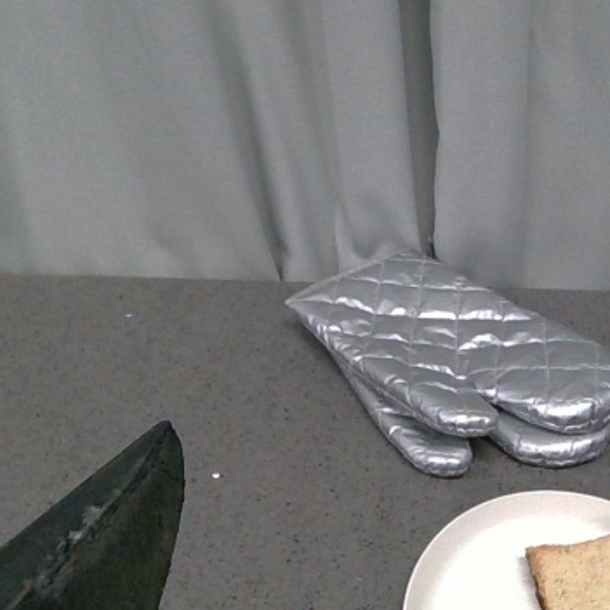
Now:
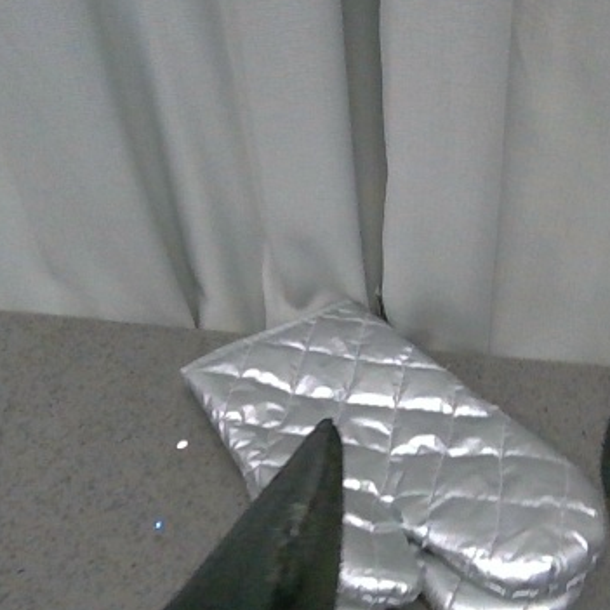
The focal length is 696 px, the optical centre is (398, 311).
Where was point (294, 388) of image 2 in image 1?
[376, 310]
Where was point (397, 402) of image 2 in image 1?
[457, 315]
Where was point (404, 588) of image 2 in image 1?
[487, 420]
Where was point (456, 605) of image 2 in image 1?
[522, 442]
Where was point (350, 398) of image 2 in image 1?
[420, 315]
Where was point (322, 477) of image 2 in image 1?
on the gripper
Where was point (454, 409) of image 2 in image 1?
[503, 316]
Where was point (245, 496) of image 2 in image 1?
[349, 388]
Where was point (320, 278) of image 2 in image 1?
[383, 231]
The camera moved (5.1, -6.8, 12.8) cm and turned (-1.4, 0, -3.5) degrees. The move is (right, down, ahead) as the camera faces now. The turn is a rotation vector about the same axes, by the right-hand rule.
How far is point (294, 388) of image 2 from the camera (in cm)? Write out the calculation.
In image 1: (376, 310)
Lens distortion: small
With the camera's turn undone = (376, 310) rotated by (1.4, 0, 3.5) degrees = (377, 292)
Parallax in y = 292 − 388 = -96 px
Pixels from centre = 292 − 311 = -19 px
Depth = (focal length × move down − pixels from centre × move ahead) / parallax = (696 × (-6.8) − (-19) × 12.8) / (-96) = (-4732.8 − (-243.2)) / (-96) = -4489.6 / (-96) = 46.8 cm
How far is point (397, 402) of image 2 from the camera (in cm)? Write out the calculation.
In image 1: (457, 315)
Lens distortion: small
With the camera's turn undone = (457, 315) rotated by (1.4, 0, 3.5) degrees = (457, 302)
Parallax in y = 302 − 402 = -100 px
Pixels from centre = 302 − 311 = -9 px
Depth = (focal length × move down − pixels from centre × move ahead) / parallax = (696 × (-6.8) − (-9) × 12.8) / (-100) = (-4732.8 − (-115.2)) / (-100) = -4617.6 / (-100) = 46.2 cm
